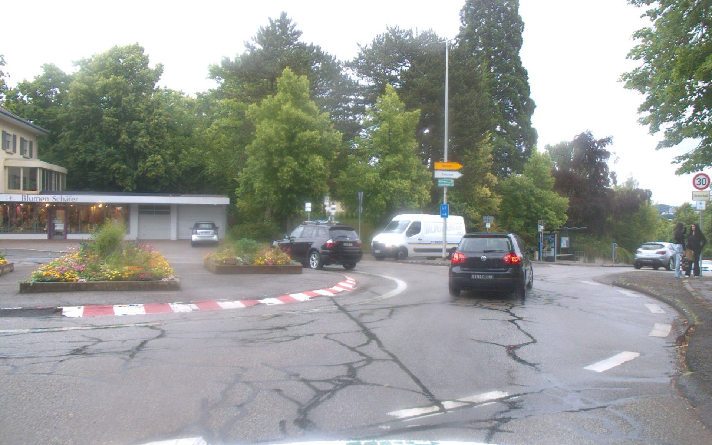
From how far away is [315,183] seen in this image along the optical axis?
37071mm

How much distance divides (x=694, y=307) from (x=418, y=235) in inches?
791

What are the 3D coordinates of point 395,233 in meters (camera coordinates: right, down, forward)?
(1.74, 0.72, 30.95)

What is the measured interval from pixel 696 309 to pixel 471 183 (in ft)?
114

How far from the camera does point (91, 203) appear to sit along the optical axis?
41.8m

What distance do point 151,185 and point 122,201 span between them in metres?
16.9

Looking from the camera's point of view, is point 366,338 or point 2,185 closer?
point 366,338

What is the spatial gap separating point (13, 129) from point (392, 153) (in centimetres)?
3167

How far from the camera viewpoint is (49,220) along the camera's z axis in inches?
1680

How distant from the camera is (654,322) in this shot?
10117 mm

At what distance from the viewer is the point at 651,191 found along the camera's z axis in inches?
2312

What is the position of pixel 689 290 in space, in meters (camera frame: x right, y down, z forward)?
(8.04, 1.66, 14.67)

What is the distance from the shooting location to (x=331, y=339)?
837 centimetres

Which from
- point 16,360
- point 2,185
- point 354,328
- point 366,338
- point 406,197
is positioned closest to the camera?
point 16,360

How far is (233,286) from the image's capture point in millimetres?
13602

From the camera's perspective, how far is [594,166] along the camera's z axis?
5770cm

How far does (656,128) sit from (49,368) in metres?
14.1

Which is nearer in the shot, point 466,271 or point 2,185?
point 466,271

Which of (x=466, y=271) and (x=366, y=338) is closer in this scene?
(x=366, y=338)

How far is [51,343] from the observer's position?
7804 mm

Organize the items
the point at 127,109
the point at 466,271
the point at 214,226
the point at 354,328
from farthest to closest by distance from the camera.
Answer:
the point at 127,109 > the point at 214,226 > the point at 466,271 > the point at 354,328

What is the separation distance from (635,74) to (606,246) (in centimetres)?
4822

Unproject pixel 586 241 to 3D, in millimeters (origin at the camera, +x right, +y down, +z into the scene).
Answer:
(21112, 2052, 56408)
